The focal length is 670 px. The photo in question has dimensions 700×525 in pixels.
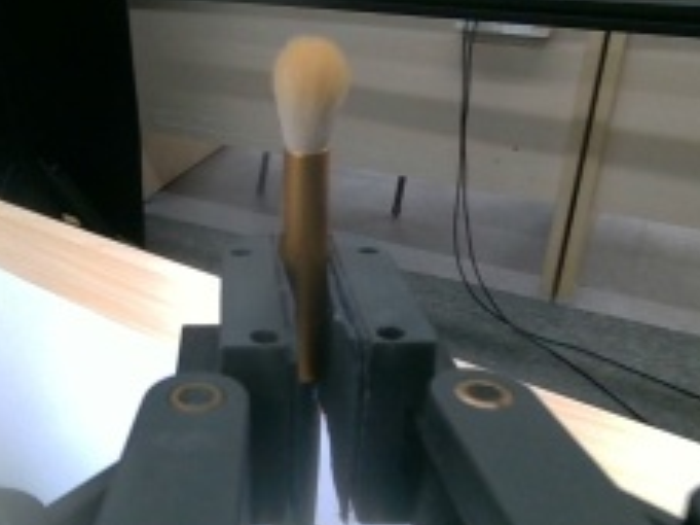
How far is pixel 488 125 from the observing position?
56.65 inches

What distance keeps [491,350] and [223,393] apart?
144.8 cm

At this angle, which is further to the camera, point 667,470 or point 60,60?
point 60,60

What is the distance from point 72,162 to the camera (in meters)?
1.524

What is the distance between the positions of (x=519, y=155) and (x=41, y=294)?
116.5cm

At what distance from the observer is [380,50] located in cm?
144.7

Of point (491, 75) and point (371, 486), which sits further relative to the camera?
point (491, 75)

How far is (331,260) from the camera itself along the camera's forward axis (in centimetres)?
9.9

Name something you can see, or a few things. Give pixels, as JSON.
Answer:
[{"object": "makeup brush", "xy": [303, 174]}]

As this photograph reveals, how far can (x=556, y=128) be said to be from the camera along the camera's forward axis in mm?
1388

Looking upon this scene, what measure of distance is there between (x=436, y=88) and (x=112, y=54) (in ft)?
2.206

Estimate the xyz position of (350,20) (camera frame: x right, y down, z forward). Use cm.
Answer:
(-0.3, -51.7, 143.7)

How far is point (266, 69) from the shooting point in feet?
5.228

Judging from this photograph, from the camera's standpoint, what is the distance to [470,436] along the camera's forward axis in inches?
2.62

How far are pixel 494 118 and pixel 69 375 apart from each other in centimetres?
118.4

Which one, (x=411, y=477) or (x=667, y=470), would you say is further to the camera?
(x=667, y=470)

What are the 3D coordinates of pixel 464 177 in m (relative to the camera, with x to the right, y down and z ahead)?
(0.242, -0.186, 1.520)

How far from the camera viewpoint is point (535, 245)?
1.712 meters
